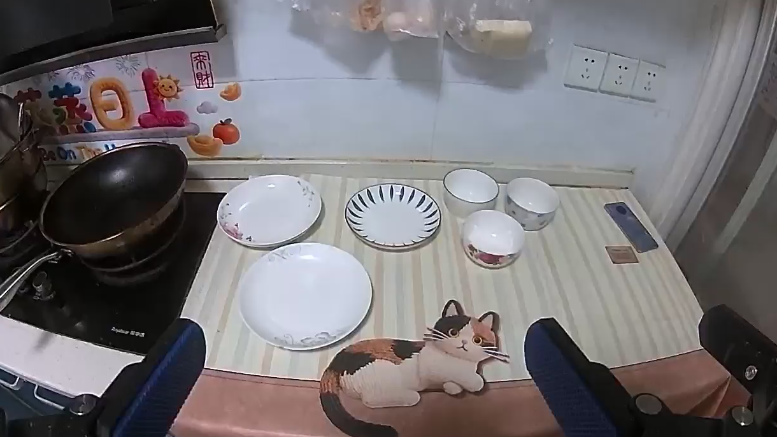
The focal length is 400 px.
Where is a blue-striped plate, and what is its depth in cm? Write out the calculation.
Pixel: (392, 214)
Endpoints: (344, 216), (441, 216)
Apparent size = 441 − 344 = 97 px
Real size ≈ 18.6 cm
Distance = focal length × real size / apparent size = 400 × 18.6 / 97 = 76.7 cm
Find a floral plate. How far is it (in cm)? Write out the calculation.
Pixel: (270, 209)
Endpoints: (218, 223), (321, 200)
Apparent size = √((321 − 218)² + (223 − 200)²) = 106 px
Real size ≈ 21.1 cm
Distance = focal length × real size / apparent size = 400 × 21.1 / 106 = 79.6 cm
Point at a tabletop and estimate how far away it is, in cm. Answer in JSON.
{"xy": [583, 283], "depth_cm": 64.5}
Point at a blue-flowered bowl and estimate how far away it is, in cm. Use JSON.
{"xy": [532, 202], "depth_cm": 76.5}
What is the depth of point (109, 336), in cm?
53.6
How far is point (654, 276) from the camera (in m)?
0.651
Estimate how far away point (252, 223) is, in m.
0.758
